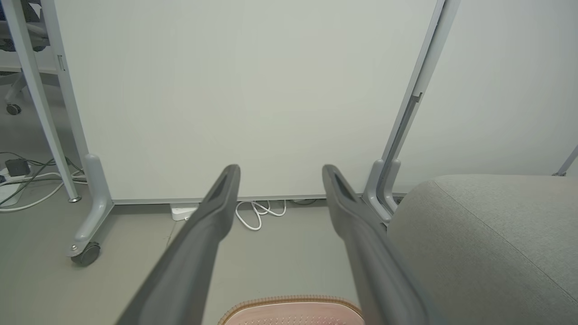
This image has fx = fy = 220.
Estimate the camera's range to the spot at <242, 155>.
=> About 28.4 inches.
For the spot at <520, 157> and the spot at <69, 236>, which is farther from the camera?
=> The spot at <520, 157>.
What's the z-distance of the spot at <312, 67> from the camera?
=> About 25.1 inches.
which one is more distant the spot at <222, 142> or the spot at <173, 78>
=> The spot at <222, 142>.
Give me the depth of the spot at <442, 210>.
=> About 19.6 inches.
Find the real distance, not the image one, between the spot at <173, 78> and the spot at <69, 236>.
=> About 23.4 inches.
